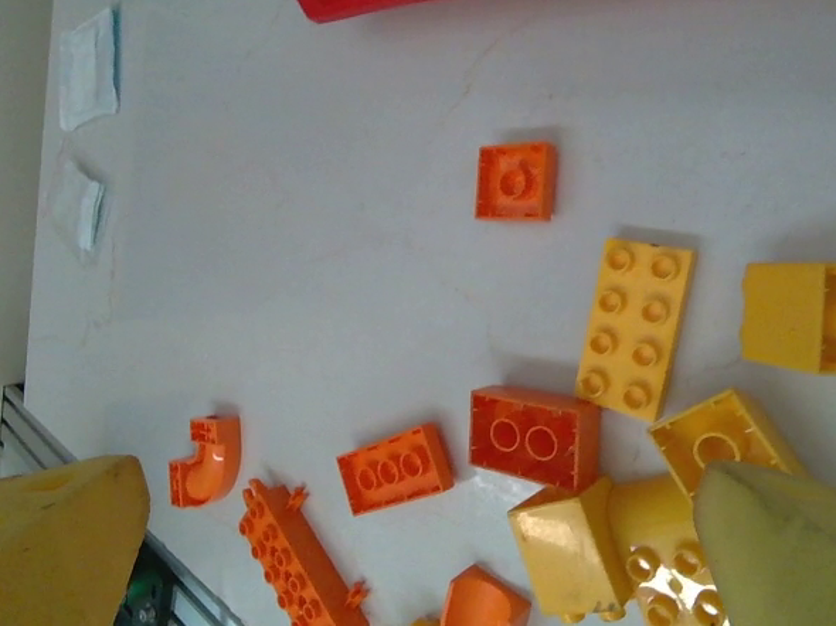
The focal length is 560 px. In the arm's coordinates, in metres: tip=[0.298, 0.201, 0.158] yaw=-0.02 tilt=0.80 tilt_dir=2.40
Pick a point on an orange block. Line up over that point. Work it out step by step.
Orange block: pixel (403, 469)
Where the gripper would land: (647, 387)
Offset right in the image ≈ -0.113 m
Offset up in the image ≈ -0.051 m
Image right, in the arm's axes = (cos(yaw), sin(yaw)) = (cos(-0.02), sin(-0.02)) = (1.000, -0.020)
Image up, in the arm's axes = (-sin(yaw), cos(yaw)) = (0.020, 1.000)
Move = offset right * image right + offset up * image up = -0.113 * (1.000, -0.020) + (-0.051) * (0.020, 1.000) = (-0.114, -0.049) m
New position = tip + move = (0.298, 0.201) + (-0.114, -0.049) = (0.184, 0.152) m
Length of the move = sqrt((-0.114)^2 + (-0.049)^2) = 0.124 m
Lined up to begin with (within 0.02 m)? 0.124 >= 0.02, so no
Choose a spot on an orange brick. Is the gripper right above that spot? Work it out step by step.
Orange brick: pixel (516, 180)
Where the gripper would land: (647, 387)
Offset right in the image ≈ -0.054 m
Offset up in the image ≈ 0.082 m
Image right, in the arm's axes = (cos(yaw), sin(yaw)) = (cos(-0.02), sin(-0.02)) = (1.000, -0.020)
Image up, in the arm's axes = (-sin(yaw), cos(yaw)) = (0.020, 1.000)
Move = offset right * image right + offset up * image up = -0.054 * (1.000, -0.020) + 0.082 * (0.020, 1.000) = (-0.052, 0.083) m
New position = tip + move = (0.298, 0.201) + (-0.052, 0.083) = (0.246, 0.284) m
Length of the move = sqrt((-0.052)^2 + 0.083^2) = 0.098 m
Lined up (within 0.02 m)? 0.098 >= 0.02, so no
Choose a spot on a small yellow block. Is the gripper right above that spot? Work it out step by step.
Small yellow block: pixel (645, 278)
Where the gripper would land: (647, 387)
Offset right in the image ≈ -0.001 m
Offset up in the image ≈ 0.039 m
Image right, in the arm's axes = (cos(yaw), sin(yaw)) = (cos(-0.02), sin(-0.02)) = (1.000, -0.020)
Image up, in the arm's axes = (-sin(yaw), cos(yaw)) = (0.020, 1.000)
Move = offset right * image right + offset up * image up = -0.001 * (1.000, -0.020) + 0.039 * (0.020, 1.000) = (0.000, 0.039) m
New position = tip + move = (0.298, 0.201) + (0.000, 0.039) = (0.298, 0.240) m
Length of the move = sqrt(0.000^2 + 0.039^2) = 0.039 m
Lined up (within 0.02 m)? 0.039 >= 0.02, so no
